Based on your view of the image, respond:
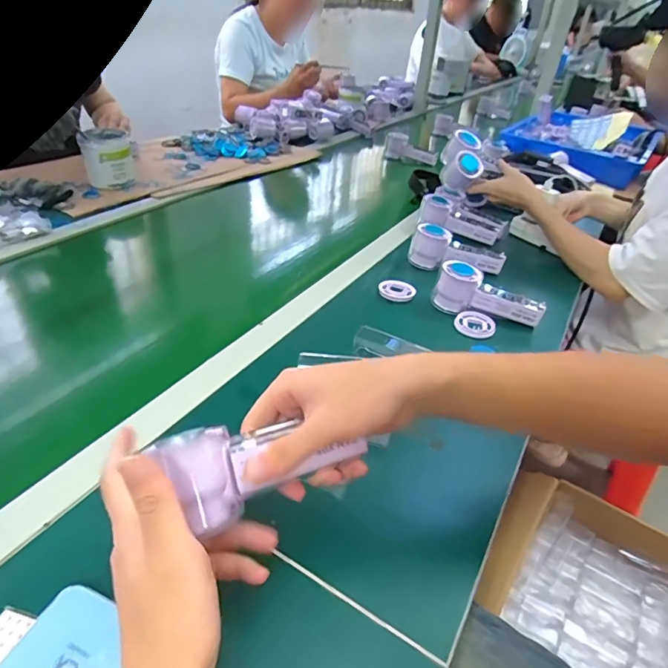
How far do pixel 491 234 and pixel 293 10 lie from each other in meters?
1.232

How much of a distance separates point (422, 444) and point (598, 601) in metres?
0.641

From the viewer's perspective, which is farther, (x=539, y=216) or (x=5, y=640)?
(x=539, y=216)

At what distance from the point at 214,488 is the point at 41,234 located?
669 mm

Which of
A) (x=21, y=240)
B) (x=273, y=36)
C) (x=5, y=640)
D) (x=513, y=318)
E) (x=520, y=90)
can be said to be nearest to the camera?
(x=5, y=640)

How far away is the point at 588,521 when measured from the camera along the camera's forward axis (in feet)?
2.970

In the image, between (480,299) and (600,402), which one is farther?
(480,299)

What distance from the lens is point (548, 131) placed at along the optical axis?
1348 mm

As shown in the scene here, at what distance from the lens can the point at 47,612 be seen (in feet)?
1.011

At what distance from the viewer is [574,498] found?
90.5cm

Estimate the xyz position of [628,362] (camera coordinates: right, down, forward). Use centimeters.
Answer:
(21.1, 2.0, 33.2)

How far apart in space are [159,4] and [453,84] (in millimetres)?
1453

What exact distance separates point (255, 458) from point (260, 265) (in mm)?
2697

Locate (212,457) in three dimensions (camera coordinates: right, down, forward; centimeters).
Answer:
(-7.7, 7.8, 29.4)

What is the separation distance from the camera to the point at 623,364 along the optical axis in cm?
33.1

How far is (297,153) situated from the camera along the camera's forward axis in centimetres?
118.4

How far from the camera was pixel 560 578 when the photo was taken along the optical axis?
844mm

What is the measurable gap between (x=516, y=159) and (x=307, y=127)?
56.8 centimetres

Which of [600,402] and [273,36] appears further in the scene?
[273,36]

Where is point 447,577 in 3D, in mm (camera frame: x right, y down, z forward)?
(100, 216, 411)

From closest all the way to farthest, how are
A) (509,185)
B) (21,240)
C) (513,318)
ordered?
(513,318) → (21,240) → (509,185)

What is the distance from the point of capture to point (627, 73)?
1917 mm

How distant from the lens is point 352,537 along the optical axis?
1.363ft
